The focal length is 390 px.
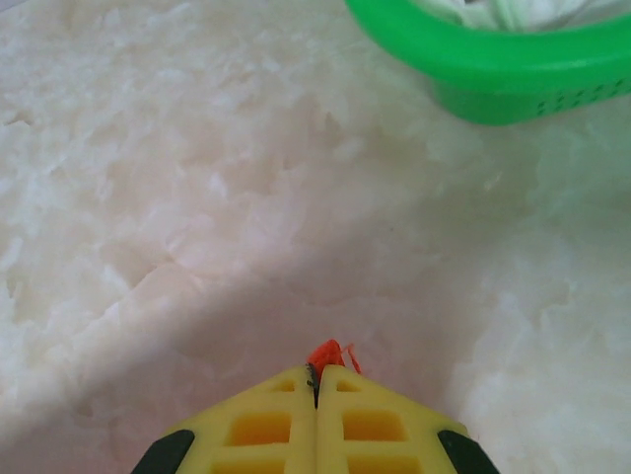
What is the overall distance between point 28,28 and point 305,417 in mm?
390

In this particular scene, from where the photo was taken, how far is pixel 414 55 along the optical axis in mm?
115

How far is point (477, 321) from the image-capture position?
6.99 inches

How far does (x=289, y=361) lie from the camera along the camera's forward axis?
0.196m

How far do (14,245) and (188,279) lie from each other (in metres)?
0.141

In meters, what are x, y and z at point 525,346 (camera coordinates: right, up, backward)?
(0.093, -0.046, -0.170)

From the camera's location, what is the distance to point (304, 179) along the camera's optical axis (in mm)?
217

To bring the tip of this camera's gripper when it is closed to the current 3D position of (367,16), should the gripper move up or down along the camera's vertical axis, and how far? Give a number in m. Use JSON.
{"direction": "up", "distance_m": 0.105}

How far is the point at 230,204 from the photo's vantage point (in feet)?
0.739

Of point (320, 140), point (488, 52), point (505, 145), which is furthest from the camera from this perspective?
point (320, 140)

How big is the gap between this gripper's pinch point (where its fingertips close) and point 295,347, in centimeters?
10.6

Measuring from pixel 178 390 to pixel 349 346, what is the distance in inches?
3.80

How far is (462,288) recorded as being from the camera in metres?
0.182

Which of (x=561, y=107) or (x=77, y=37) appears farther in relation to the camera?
(x=77, y=37)

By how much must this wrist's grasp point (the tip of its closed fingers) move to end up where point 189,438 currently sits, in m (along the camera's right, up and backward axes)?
(-0.021, 0.004, 0.032)

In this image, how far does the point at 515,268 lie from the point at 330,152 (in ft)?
0.363

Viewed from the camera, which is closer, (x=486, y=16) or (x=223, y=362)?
(x=486, y=16)

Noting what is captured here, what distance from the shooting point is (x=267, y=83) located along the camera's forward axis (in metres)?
0.238

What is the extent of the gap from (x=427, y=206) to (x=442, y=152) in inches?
1.18

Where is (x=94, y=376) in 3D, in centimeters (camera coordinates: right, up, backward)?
(-12.9, -7.9, -22.3)

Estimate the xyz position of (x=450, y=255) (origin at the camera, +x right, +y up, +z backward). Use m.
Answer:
(0.065, -0.007, -0.187)

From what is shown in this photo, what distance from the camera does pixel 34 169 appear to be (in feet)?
0.898

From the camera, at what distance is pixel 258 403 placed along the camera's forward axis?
73mm

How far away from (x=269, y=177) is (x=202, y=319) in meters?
0.088

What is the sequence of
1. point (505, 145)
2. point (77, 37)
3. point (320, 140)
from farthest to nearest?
point (77, 37) → point (320, 140) → point (505, 145)

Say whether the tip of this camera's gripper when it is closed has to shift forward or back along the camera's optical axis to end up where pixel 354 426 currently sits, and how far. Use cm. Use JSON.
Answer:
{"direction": "back", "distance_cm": 2.2}

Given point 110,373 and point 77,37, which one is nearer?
point 110,373
